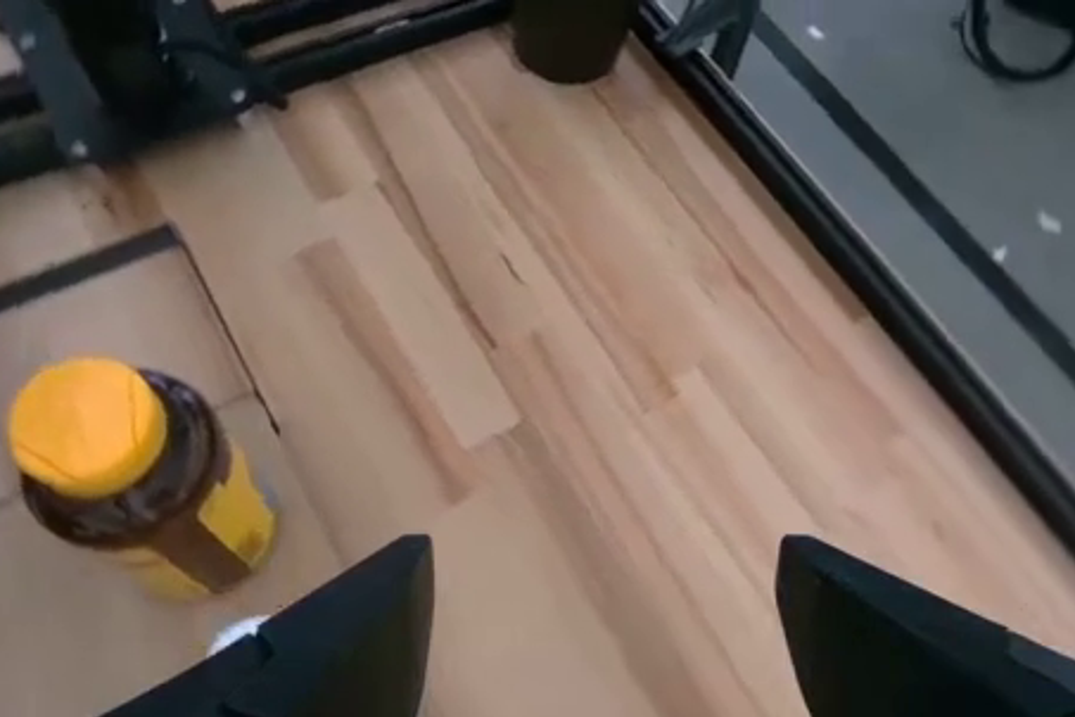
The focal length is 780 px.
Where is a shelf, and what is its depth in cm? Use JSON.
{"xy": [17, 297], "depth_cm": 27.7}
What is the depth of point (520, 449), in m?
0.469
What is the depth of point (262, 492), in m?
0.389
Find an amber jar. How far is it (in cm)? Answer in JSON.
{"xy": [141, 476], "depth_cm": 27.3}
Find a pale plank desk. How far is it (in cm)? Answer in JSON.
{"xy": [573, 404], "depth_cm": 48.5}
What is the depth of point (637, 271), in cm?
53.0
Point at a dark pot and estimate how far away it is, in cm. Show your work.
Pixel: (573, 34)
Opposite edges: (513, 42), (622, 42)
Apparent span = 622 - 513 = 109 px
Physical span ≈ 8.2 cm
Distance = focal length × physical span / apparent span = 780 × 8.2 / 109 = 58.7 cm
